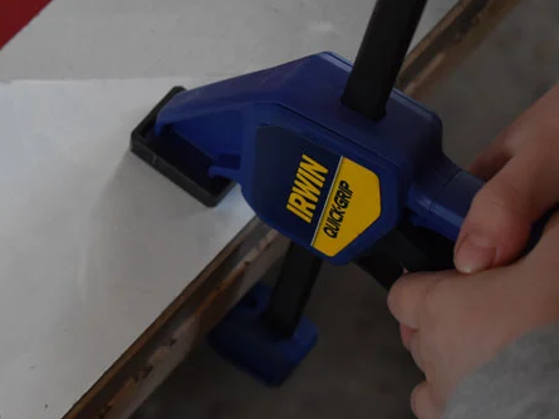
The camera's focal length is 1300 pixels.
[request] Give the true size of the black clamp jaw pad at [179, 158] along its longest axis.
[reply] 0.042 metres
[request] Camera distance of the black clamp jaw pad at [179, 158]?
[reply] 0.487 metres
